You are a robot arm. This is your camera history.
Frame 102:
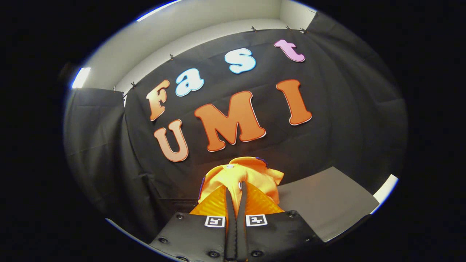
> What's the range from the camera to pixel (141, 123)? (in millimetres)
approximately 828 mm
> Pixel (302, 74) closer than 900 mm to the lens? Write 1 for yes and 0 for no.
1
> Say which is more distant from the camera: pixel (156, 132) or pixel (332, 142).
pixel (156, 132)
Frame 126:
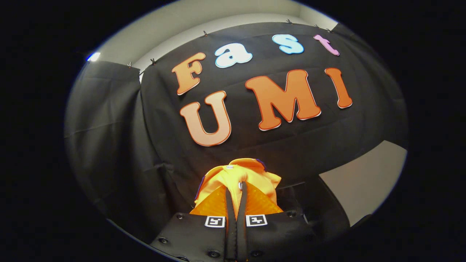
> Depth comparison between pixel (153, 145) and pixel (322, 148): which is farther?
pixel (153, 145)
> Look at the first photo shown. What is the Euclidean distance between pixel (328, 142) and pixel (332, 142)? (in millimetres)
approximately 34 mm
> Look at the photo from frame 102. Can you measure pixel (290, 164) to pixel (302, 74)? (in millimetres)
approximately 710 mm
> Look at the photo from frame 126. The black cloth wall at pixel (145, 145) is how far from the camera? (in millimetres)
approximately 655 mm
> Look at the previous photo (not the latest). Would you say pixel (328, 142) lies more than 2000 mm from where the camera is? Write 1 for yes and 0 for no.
0
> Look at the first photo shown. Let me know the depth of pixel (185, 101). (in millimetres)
approximately 748 mm
